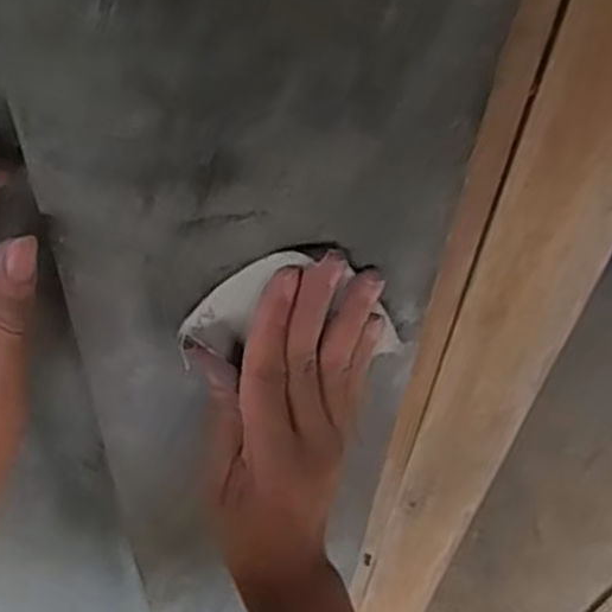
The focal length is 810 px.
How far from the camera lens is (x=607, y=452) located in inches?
78.09

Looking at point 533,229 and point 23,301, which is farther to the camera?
point 533,229

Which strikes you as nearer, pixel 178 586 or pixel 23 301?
pixel 23 301

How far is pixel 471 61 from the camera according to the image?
30.4 cm

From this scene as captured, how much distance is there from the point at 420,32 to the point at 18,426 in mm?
202

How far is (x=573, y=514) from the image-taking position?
2.031 m

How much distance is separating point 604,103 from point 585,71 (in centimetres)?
2.1

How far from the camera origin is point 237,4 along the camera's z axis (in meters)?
0.264

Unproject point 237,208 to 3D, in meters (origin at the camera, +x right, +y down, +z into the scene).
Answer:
(-0.028, -0.037, 0.328)

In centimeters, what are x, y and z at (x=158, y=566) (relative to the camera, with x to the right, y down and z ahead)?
(-10.6, 18.7, 55.7)

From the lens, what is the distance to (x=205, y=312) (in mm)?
359

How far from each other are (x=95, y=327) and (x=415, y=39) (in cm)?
17.4

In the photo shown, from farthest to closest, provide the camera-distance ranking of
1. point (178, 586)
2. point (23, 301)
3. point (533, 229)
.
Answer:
point (178, 586) > point (533, 229) > point (23, 301)

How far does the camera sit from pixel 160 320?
365 millimetres

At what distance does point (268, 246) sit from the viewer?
34.7cm

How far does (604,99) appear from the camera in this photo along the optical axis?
1.246ft

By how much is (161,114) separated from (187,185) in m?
0.033

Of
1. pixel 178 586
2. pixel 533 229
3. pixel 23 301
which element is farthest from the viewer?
pixel 178 586

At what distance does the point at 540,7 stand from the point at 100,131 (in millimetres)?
173

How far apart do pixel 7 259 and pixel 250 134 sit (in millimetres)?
98

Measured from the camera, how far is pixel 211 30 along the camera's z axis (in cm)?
26.8

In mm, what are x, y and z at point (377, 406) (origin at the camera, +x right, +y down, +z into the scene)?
(38, 58, 462)
